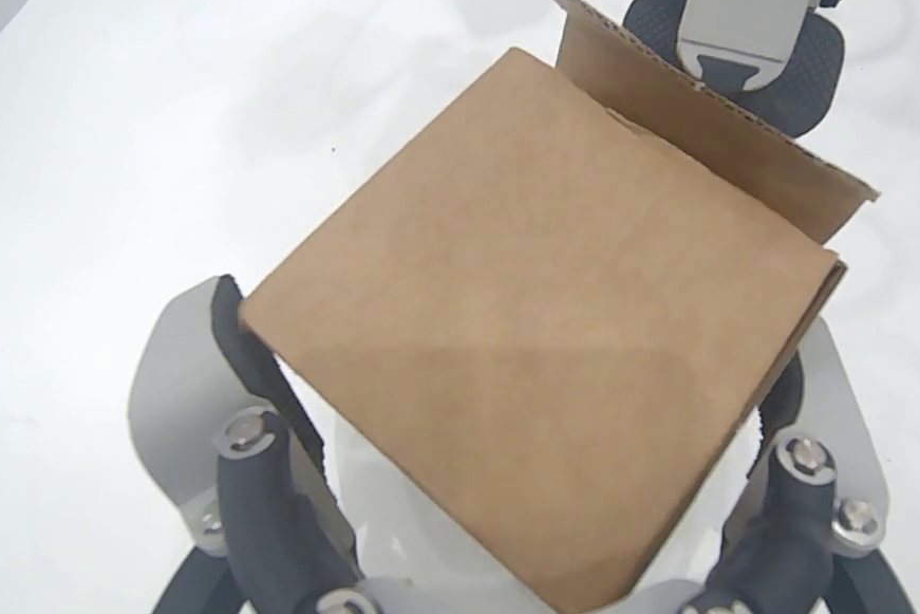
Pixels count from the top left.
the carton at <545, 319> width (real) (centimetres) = 8.5
